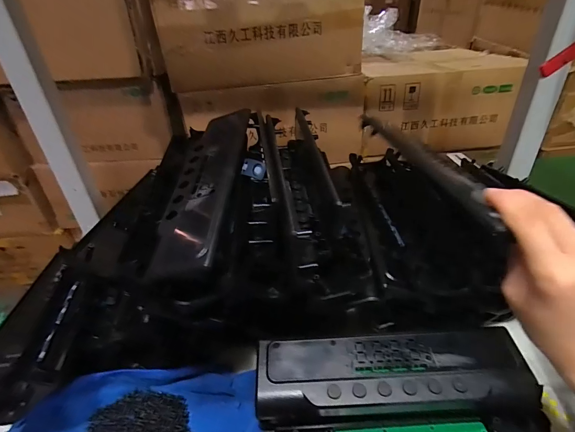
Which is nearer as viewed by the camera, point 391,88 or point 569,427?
point 569,427

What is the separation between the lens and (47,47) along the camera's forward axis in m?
0.88

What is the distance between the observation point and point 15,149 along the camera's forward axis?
1.24m

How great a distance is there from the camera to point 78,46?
0.94 m

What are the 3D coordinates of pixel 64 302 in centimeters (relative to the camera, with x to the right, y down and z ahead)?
(-26.3, 10.2, 38.4)

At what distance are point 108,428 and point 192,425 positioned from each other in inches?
3.30

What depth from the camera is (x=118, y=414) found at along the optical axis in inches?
13.13

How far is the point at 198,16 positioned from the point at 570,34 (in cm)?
75.8

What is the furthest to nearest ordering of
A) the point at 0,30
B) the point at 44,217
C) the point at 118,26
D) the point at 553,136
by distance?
the point at 44,217, the point at 553,136, the point at 118,26, the point at 0,30

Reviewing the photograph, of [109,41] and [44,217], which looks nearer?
[109,41]

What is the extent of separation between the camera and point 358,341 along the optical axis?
31.9 centimetres

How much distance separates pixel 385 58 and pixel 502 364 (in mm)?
1336

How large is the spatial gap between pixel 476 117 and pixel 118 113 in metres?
1.20

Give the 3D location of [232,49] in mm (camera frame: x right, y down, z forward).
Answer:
(-145, -443, 868)

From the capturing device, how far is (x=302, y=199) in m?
0.39

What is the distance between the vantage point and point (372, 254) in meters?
0.35

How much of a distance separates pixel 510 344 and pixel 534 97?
1.279 feet

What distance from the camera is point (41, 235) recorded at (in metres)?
1.42

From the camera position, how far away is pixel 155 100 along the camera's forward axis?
1102 mm

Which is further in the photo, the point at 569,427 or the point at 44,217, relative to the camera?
the point at 44,217

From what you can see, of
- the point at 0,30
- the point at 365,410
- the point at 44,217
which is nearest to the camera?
the point at 365,410

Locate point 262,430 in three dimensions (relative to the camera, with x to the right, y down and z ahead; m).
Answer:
(-0.024, 0.206, 0.314)

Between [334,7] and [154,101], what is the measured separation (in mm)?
644
